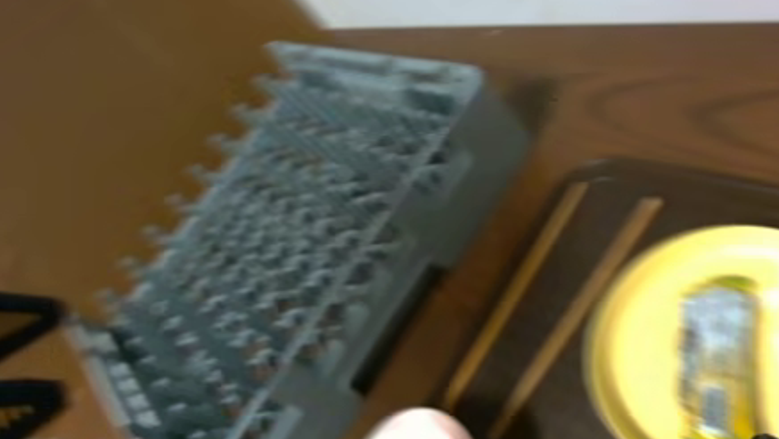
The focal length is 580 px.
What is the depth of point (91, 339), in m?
0.767
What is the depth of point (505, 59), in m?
0.690
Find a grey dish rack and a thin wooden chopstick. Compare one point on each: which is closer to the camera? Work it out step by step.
Grey dish rack: at (344, 206), depth ≈ 68.2 cm
Thin wooden chopstick: at (649, 207), depth ≈ 48.2 cm
Comparison: 48.2 < 68.2
Closer: thin wooden chopstick
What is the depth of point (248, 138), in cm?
90.2
